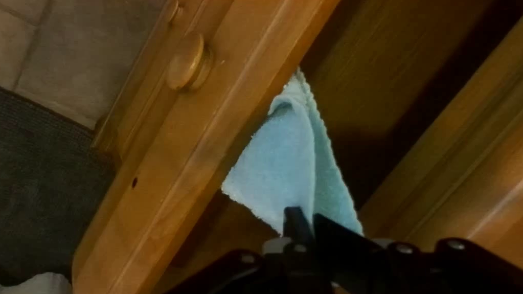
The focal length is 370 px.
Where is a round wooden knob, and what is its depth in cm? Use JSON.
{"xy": [190, 62], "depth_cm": 25.9}
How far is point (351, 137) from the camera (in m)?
0.464
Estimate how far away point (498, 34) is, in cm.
45.7
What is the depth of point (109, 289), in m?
0.303
